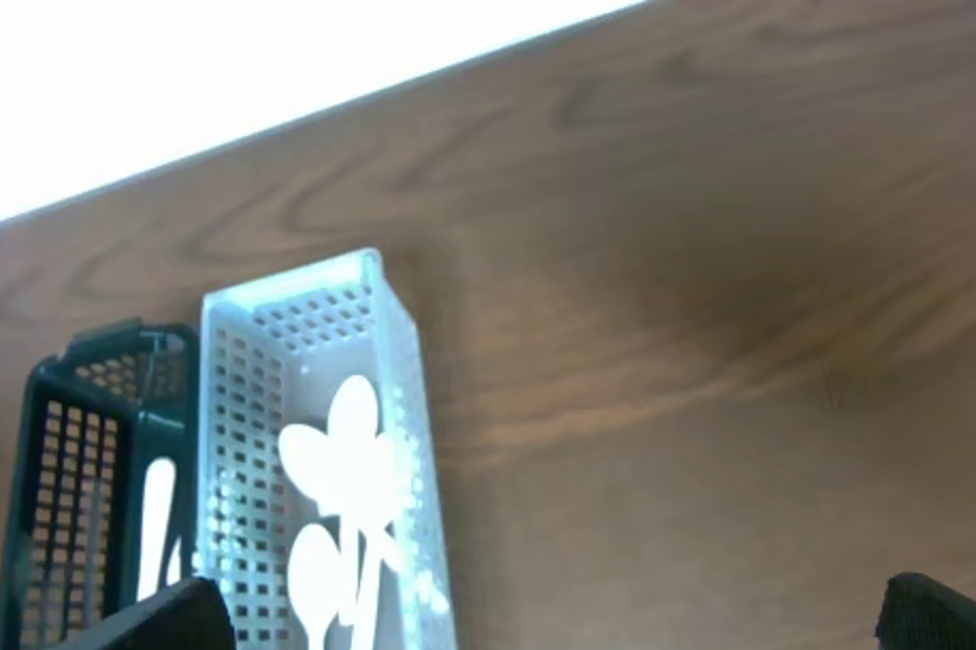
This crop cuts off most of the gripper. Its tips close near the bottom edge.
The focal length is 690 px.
[request] fingertips to the white spoon near (314,561), forward component along the gripper's pointing direction only?
[reply] 30.0 cm.
[request] To get my fingers lined up with the white spoon near (314,561), which way and how far do I move sideways?
[reply] Left by 15.5 cm.
